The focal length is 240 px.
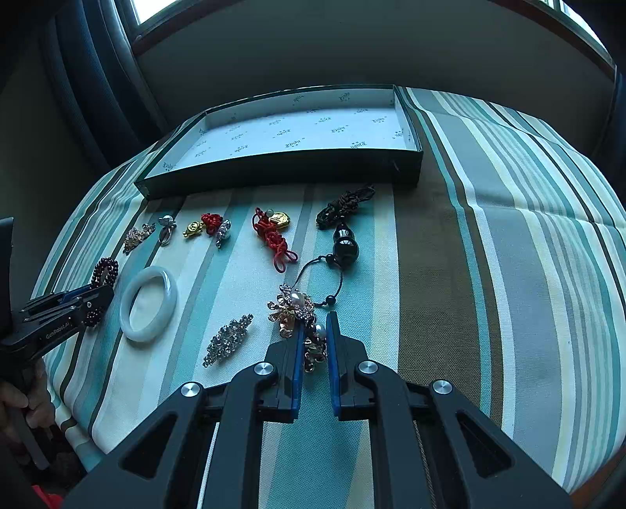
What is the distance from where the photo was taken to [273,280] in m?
0.16

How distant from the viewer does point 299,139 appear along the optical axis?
26.6cm

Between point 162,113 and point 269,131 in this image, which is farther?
point 162,113

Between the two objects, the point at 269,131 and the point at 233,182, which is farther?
the point at 269,131

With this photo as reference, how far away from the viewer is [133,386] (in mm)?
126

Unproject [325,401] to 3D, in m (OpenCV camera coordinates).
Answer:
(0.005, 0.075, 0.113)

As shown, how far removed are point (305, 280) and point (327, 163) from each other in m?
0.10

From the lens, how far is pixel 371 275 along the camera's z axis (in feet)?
0.49

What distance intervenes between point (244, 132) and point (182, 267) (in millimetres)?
241

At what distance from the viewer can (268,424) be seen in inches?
4.27

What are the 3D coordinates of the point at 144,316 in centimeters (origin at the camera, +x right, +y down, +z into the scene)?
(-14.4, 4.6, 16.1)

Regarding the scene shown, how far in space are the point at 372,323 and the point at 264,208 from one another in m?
0.13

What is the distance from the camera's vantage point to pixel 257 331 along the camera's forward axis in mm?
142

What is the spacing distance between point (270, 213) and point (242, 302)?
70 mm

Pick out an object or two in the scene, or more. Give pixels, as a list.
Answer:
- clear rhinestone clip (228, 340)
- dark cord (344, 242)

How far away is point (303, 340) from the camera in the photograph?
0.326ft

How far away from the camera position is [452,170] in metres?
0.20

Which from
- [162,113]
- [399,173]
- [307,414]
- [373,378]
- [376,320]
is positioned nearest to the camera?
[373,378]
